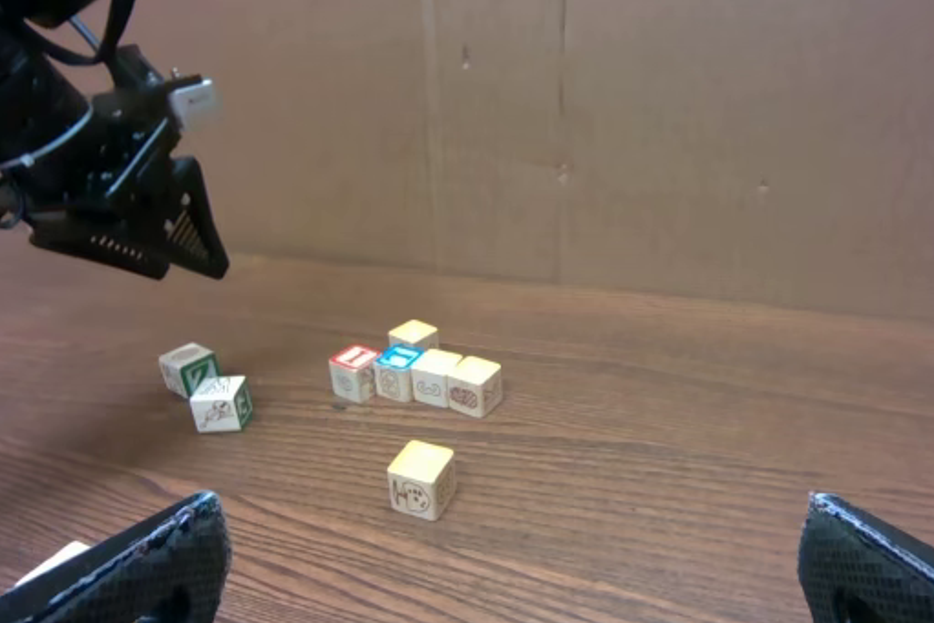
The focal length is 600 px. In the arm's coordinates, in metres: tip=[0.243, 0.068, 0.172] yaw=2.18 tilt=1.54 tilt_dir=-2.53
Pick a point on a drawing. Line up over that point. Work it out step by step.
Drawing: at (465, 399)
Going straight down, the gripper lands: below the image
Gap right in the image: about -0.040 m
Gap up in the image: about 0.287 m
Image right, in the arm's axes = (cos(yaw), sin(yaw)) = (cos(2.18), sin(2.18)) = (-0.572, 0.820)
Image up, in the arm's axes = (-sin(yaw), cos(yaw)) = (-0.820, -0.572)
Move = gap right * image right + gap up * image up = -0.040 * (-0.572, 0.820) + 0.287 * (-0.820, -0.572) = (-0.212, -0.197) m
Target = tip + move = (0.243, 0.068) + (-0.212, -0.197) = (0.031, -0.129) m
Length of the move = sqrt((-0.212)^2 + (-0.197)^2) = 0.289 m
Lined up to begin with (within 0.02 m)? 0.289 >= 0.02, so no
